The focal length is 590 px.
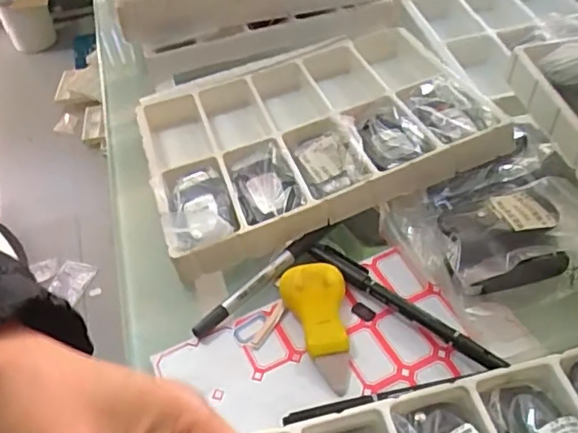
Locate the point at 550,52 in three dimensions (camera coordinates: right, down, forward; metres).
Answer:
(0.170, -0.107, 0.384)

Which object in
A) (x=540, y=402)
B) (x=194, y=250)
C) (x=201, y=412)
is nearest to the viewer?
(x=201, y=412)

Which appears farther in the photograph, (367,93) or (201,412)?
(367,93)

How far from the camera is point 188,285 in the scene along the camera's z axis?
380 millimetres

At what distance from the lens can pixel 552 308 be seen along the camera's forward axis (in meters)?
0.334

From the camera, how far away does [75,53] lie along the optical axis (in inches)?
81.75

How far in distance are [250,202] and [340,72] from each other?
0.179 meters

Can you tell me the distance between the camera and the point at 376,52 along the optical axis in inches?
20.61

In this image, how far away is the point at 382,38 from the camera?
0.518 meters

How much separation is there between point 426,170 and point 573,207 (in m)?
0.091

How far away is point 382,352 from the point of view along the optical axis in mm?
338

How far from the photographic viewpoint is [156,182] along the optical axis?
0.424 metres

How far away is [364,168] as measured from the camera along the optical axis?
0.381 metres

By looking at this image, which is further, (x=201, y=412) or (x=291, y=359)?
(x=291, y=359)

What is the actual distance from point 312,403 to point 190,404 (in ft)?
0.418

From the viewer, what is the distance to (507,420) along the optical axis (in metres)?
0.288

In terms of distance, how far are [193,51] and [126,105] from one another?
9.5cm

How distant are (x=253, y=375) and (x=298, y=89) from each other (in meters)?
0.268

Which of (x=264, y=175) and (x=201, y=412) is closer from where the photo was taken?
(x=201, y=412)

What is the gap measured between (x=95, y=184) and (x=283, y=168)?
5.128 feet

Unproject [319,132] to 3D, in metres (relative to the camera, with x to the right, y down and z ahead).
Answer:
(0.023, -0.063, 0.439)

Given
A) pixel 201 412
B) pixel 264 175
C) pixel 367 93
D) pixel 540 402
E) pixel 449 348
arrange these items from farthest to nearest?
pixel 367 93 → pixel 264 175 → pixel 449 348 → pixel 540 402 → pixel 201 412

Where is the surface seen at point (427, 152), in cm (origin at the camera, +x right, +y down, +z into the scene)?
(9.0, -4.2, 38.3)
